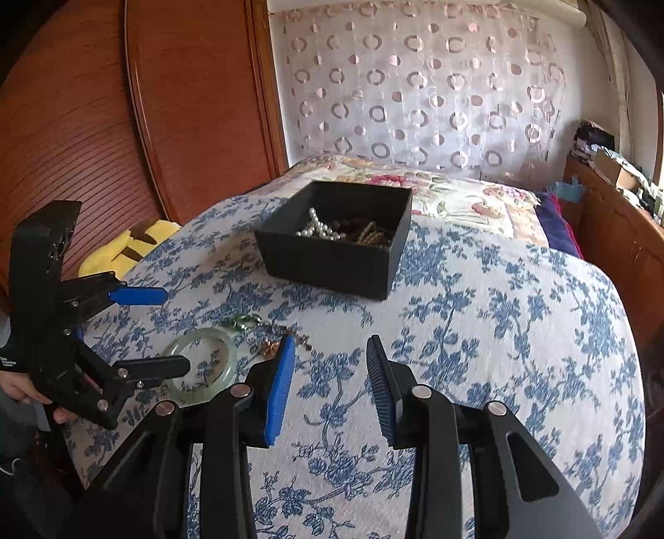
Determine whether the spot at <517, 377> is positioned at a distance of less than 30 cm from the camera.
Yes
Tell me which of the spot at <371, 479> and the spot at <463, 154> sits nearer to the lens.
spot at <371, 479>
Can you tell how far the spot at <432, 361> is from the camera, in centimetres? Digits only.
17.1
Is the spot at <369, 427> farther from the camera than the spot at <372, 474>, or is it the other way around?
spot at <369, 427>
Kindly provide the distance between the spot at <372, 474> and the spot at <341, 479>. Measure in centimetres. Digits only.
1.8
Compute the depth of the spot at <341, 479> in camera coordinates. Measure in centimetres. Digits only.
11.7
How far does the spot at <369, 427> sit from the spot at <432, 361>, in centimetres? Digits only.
6.7
